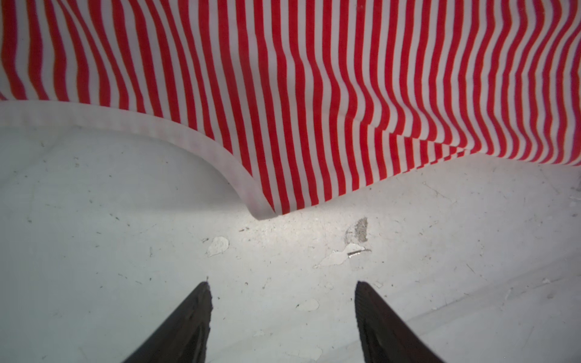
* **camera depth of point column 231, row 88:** 0.121 m
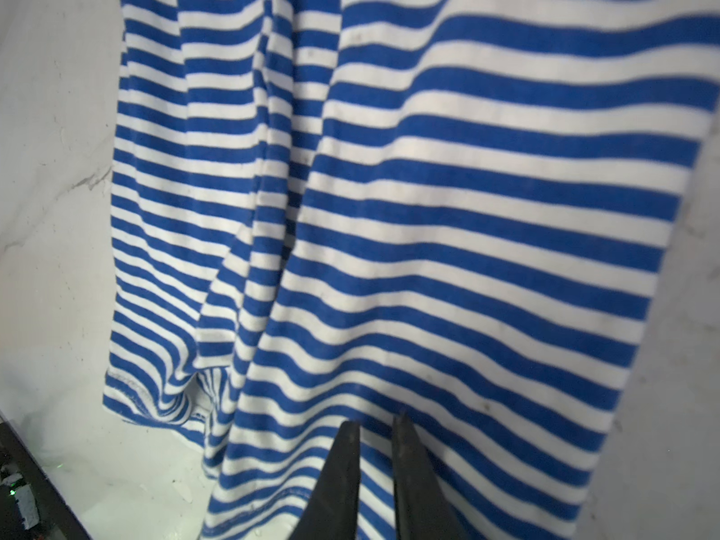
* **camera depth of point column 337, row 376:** 0.102 m
